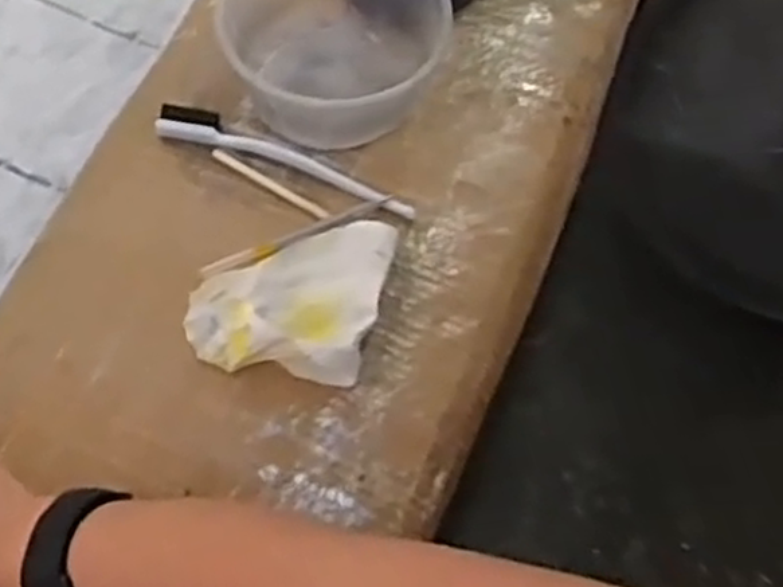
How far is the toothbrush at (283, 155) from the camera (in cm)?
61.9
